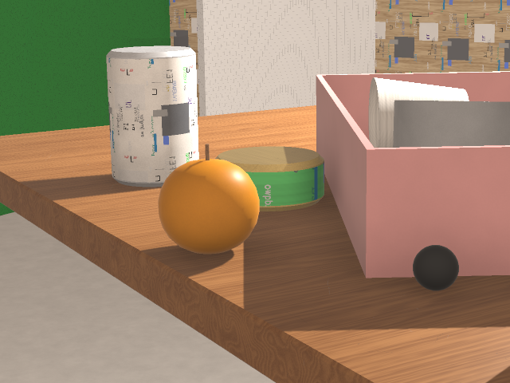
- the can at column 281, row 175 observed depth (cm): 74.5
- more distant of the ball at column 435, row 267 / pixel column 351, row 371: ball at column 435, row 267
- distance to pixel column 82, row 330 minus distance to pixel column 167, row 74 (cm): 238.8
- lens-to-pixel column 107, row 214 distance (cm): 75.5
